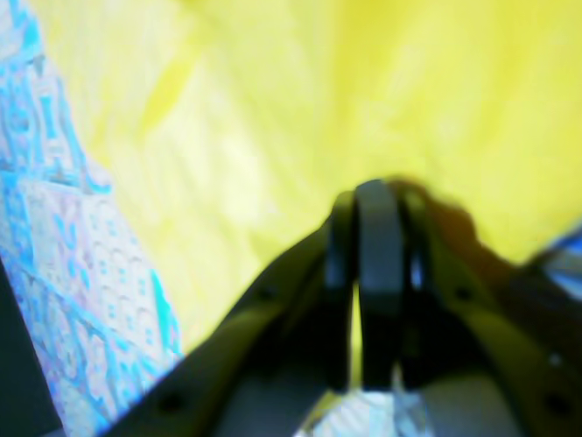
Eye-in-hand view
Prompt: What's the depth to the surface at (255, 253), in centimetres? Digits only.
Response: 17.7

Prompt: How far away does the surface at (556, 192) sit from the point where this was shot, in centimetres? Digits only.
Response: 8.3

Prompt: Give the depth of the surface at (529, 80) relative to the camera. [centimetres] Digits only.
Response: 8.3

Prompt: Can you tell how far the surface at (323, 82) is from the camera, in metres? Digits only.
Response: 0.129

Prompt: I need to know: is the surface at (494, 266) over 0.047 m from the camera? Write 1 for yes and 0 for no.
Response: 1

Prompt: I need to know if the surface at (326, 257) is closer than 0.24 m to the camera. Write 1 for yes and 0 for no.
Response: 1

